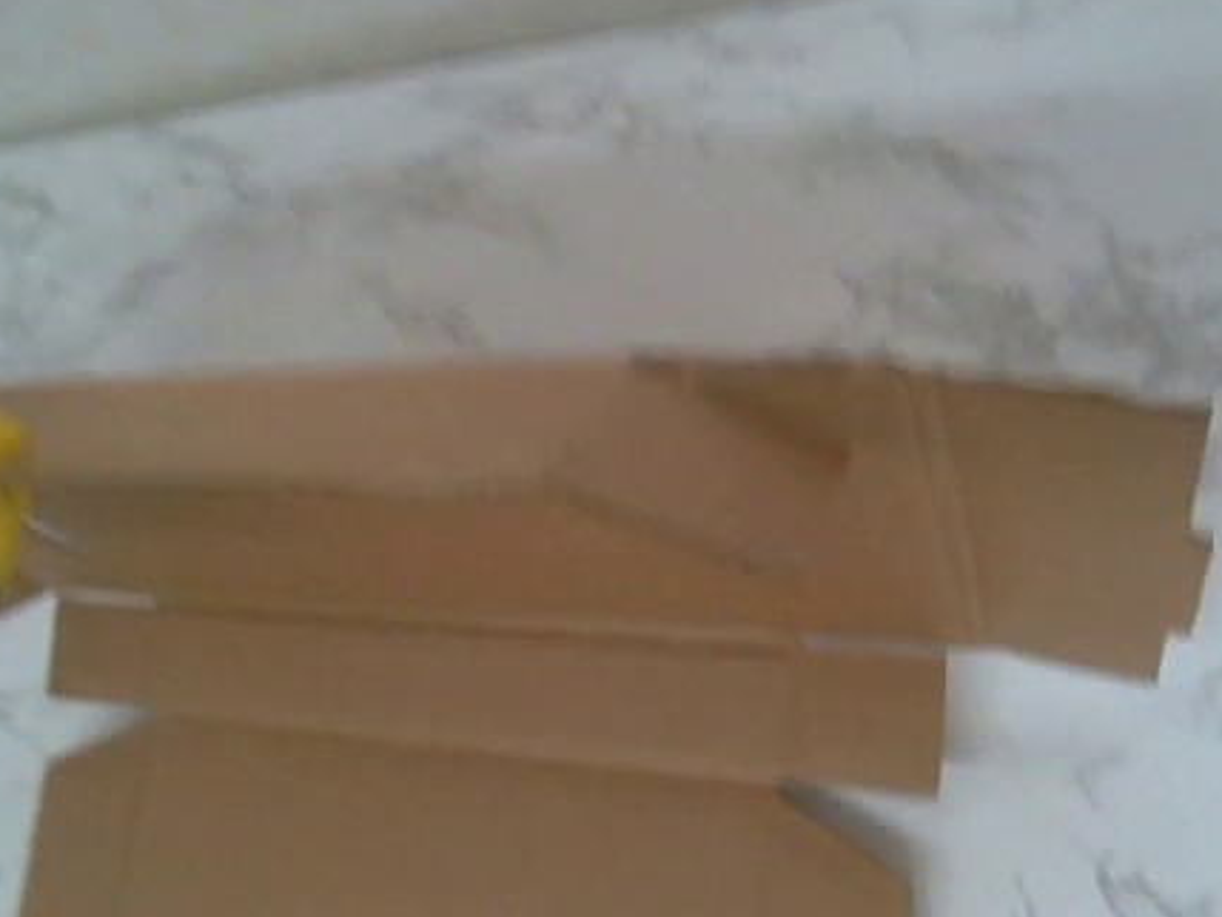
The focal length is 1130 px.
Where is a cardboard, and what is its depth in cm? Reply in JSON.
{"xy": [761, 716], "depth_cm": 36.6}
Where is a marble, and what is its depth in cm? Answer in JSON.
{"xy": [1212, 163], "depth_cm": 37.2}
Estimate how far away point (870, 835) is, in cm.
35.9
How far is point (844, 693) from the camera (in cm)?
35.5
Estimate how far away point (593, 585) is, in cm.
35.2
